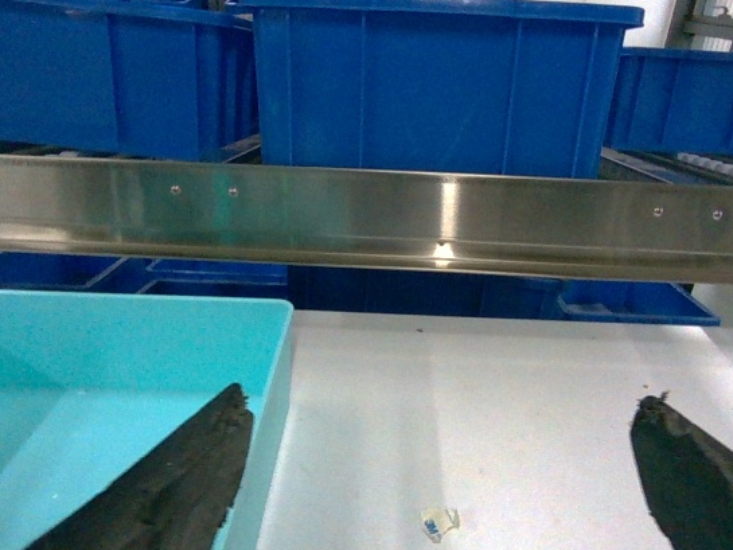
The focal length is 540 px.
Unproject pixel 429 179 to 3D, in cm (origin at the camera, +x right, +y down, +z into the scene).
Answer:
(6.0, -8.9, 50.4)

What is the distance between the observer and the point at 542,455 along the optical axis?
0.43 m

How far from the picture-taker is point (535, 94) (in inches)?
19.14

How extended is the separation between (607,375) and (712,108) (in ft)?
2.05

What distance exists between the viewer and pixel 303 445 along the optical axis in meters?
0.44

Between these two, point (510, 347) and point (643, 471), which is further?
point (510, 347)

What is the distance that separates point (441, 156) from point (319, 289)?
44.0 cm

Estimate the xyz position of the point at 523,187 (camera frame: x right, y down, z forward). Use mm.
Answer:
(148, -82, 500)

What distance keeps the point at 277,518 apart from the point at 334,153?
0.32 m

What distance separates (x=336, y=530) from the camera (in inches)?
14.76

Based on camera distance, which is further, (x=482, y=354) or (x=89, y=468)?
(x=482, y=354)

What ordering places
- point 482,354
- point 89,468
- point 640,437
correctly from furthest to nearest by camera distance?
point 482,354, point 89,468, point 640,437

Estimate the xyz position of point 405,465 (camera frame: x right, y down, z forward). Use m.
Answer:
(0.031, 0.152, 0.426)

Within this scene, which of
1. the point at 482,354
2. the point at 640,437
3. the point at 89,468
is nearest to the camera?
the point at 640,437

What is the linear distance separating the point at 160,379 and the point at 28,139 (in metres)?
0.38

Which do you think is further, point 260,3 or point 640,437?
point 260,3

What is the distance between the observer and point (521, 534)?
37.1 centimetres

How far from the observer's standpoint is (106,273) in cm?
126.1

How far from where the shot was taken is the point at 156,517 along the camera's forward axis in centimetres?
6.9

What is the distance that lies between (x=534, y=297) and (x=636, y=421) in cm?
84.1

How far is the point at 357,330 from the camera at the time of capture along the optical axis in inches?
23.09

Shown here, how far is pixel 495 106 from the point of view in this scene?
0.49 meters

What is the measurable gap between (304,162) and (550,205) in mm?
238
